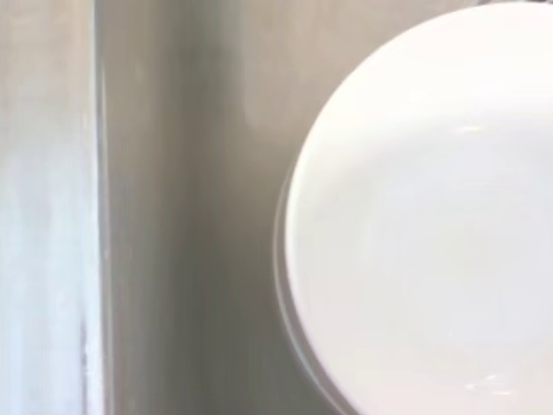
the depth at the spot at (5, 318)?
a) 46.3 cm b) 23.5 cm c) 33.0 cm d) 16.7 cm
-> b
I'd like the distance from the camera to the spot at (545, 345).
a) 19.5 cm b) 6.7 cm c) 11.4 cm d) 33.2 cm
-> d
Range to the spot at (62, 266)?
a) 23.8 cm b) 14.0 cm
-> a
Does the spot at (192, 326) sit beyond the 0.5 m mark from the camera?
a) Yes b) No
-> b
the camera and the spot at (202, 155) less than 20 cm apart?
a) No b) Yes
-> a
